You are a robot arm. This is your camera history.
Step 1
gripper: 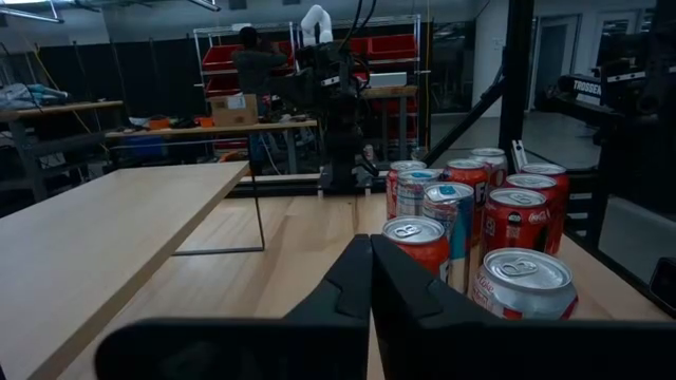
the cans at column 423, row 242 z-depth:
0.261 m
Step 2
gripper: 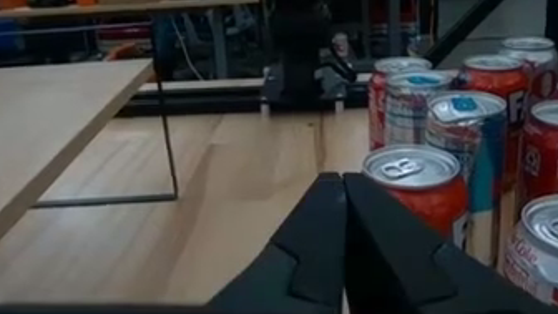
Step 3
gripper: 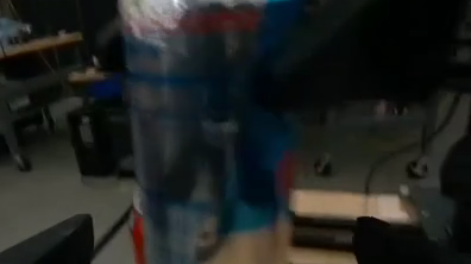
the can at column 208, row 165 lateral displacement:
0.006 m to the left
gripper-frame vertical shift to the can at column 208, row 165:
0.021 m up
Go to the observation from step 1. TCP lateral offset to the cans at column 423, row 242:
0.053 m to the right
